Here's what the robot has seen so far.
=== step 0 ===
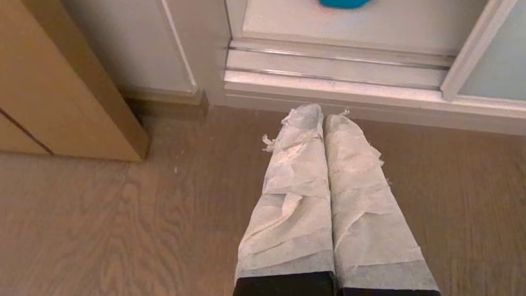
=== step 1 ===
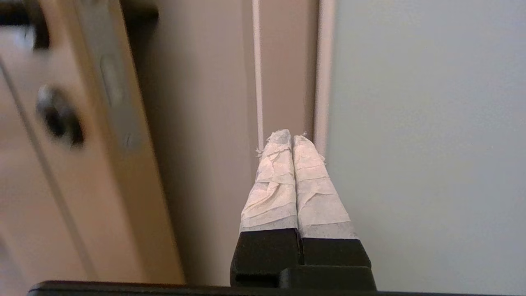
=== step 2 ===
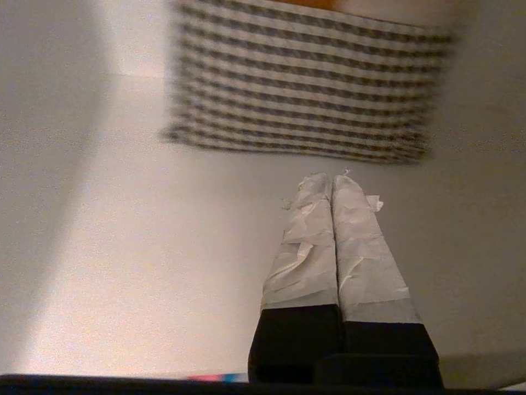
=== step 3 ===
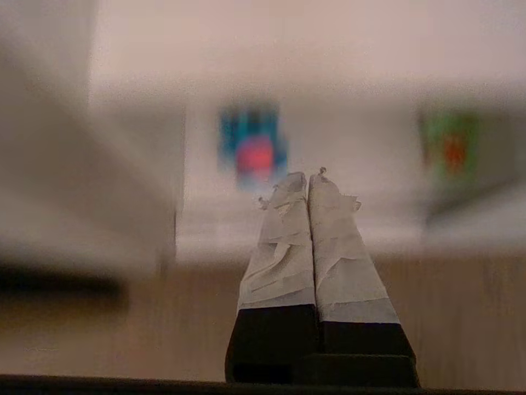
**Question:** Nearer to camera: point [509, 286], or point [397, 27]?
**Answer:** point [397, 27]

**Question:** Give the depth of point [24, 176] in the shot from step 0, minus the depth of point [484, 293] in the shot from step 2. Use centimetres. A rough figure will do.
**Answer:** 36

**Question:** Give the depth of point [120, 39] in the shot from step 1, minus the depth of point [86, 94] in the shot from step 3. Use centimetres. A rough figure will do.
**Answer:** -12

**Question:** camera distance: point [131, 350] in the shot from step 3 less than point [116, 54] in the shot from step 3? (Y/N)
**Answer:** N

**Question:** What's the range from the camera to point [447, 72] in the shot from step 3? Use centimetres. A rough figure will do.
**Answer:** 34

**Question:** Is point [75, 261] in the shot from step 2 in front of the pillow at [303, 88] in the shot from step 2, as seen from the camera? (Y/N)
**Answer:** Y

